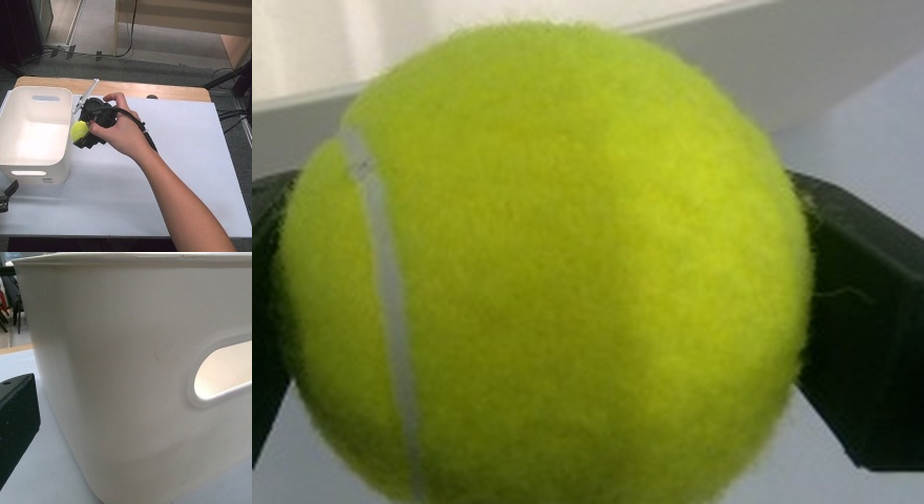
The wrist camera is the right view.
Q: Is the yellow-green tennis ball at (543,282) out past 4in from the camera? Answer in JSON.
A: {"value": false}
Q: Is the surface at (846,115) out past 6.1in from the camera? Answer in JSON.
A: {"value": true}
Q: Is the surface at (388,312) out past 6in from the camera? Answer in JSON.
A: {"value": false}
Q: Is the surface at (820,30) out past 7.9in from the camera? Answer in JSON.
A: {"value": false}
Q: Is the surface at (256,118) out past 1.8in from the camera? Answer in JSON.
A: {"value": true}
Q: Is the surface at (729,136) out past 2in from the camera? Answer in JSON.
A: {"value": true}
